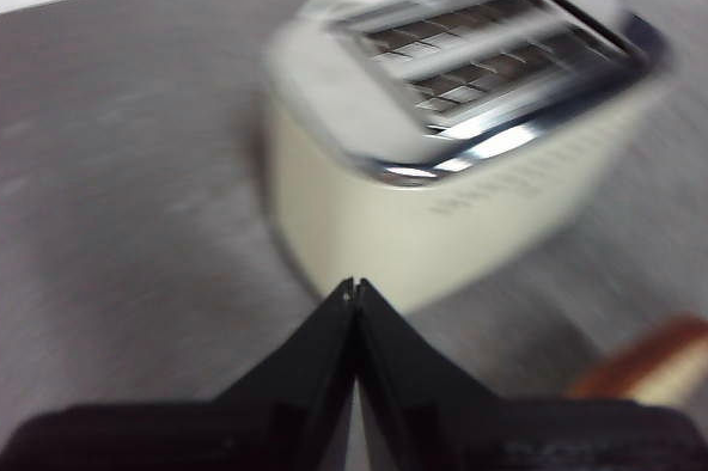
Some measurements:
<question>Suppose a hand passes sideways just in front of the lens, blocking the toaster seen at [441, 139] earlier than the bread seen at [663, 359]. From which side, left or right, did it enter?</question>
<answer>left</answer>
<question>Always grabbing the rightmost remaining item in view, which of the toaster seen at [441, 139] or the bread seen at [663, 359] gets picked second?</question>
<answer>the toaster</answer>
